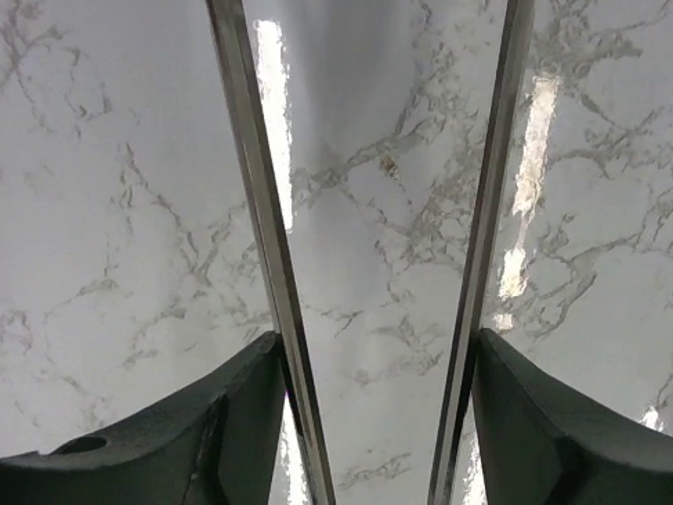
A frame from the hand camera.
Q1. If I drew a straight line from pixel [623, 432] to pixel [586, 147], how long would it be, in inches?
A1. 4.7

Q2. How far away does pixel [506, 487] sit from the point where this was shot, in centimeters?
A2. 10.3

